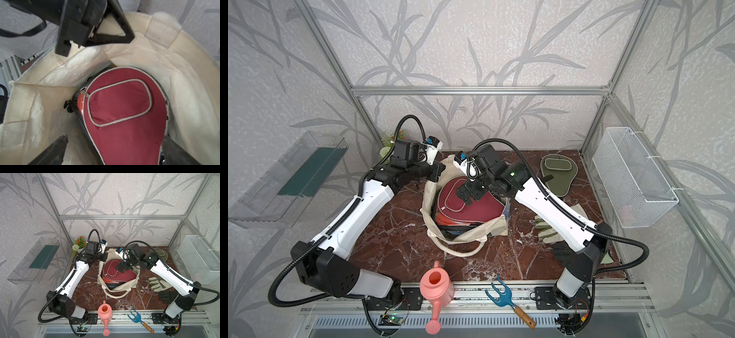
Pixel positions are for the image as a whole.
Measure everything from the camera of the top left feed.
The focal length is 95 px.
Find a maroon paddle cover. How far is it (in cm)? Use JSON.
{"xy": [124, 109], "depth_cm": 21.8}
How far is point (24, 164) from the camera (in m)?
0.160
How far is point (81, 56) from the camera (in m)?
0.157
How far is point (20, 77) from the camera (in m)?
0.145
